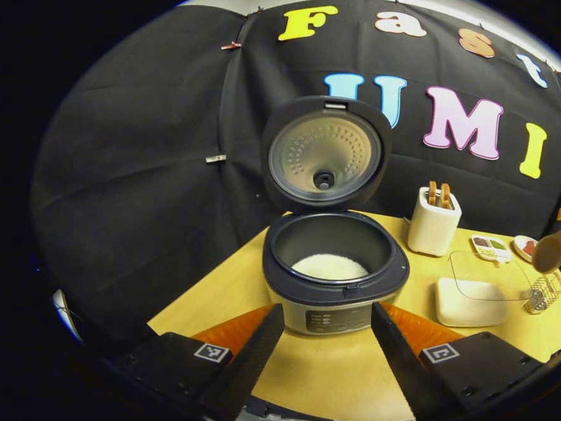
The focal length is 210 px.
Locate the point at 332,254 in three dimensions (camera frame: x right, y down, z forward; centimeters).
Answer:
(11.4, 11.3, 42.9)

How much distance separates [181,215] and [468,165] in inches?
47.48

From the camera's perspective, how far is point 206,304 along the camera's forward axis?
370 millimetres

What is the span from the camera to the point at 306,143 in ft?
1.068

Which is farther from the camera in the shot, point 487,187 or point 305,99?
point 487,187

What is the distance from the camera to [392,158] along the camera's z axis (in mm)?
655

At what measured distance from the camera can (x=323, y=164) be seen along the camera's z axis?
357 millimetres

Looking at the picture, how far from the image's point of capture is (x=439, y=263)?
40.3 centimetres

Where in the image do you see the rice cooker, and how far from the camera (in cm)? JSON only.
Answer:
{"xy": [333, 280], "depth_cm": 24.0}

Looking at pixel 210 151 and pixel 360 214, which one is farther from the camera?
pixel 210 151

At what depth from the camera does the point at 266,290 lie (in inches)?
16.06

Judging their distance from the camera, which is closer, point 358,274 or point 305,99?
point 305,99

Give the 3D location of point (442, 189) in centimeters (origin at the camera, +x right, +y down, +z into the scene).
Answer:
(44.1, -7.3, 42.1)

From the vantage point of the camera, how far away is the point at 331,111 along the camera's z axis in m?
0.264

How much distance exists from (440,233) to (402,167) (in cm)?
36.2

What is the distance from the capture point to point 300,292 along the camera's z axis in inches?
9.32

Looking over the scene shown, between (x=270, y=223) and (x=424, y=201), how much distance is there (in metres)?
0.748

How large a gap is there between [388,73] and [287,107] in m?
0.621
